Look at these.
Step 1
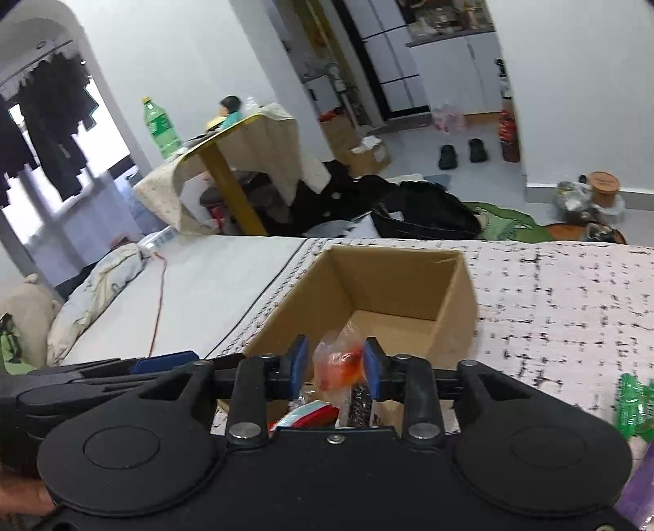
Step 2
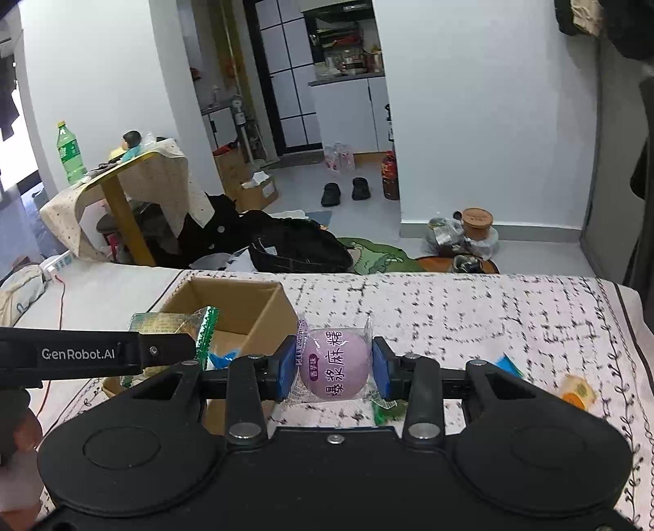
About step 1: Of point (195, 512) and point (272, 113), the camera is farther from point (272, 113).
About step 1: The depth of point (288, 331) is 1.0 feet.
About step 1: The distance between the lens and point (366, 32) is 7.7 feet.
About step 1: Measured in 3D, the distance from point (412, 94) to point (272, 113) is 8.0 feet.
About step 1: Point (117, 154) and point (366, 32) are 8.9 feet apart.
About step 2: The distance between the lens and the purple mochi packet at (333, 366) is 0.4 feet.
